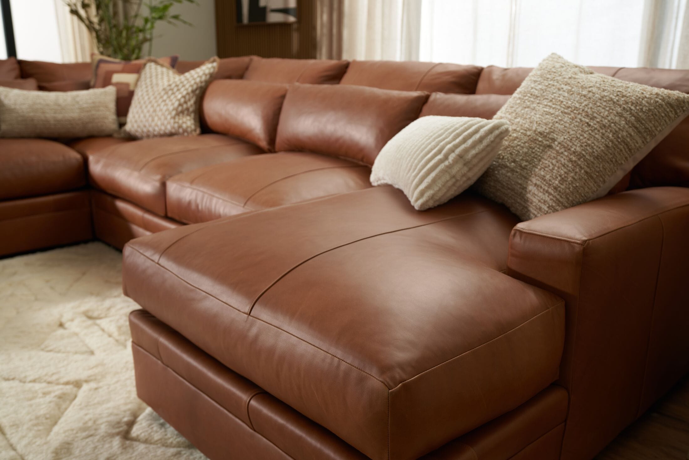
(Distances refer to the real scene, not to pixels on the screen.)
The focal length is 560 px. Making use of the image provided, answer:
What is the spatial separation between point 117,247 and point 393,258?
191 cm

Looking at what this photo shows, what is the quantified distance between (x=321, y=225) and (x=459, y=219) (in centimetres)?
33

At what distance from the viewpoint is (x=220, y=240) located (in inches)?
47.9

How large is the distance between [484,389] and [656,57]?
88.1 inches

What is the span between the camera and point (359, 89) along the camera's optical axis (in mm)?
2160

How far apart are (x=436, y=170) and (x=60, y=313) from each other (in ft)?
4.61

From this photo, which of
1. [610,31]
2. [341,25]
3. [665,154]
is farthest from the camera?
[341,25]

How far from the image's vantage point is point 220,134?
9.18 feet

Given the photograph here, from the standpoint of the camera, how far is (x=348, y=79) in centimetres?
247

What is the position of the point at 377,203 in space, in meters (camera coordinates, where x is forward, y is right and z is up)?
(1.45, 0.09, 0.07)

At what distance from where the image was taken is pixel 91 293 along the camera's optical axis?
212 cm

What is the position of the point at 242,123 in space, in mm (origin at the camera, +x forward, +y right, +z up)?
(2561, -464, 482)

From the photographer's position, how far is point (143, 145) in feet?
8.36

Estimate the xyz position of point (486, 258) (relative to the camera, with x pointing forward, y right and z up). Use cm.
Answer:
(116, 29, -6)

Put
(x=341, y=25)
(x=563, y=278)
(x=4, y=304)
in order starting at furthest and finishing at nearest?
(x=341, y=25) > (x=4, y=304) > (x=563, y=278)

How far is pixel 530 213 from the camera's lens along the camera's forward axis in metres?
1.34

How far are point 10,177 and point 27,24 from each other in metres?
2.73

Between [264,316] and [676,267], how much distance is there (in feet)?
2.93

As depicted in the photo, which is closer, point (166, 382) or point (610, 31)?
point (166, 382)

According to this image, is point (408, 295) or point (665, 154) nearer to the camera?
point (408, 295)

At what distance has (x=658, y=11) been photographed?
2.43 m

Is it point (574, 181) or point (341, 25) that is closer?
point (574, 181)

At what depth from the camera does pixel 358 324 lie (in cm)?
85
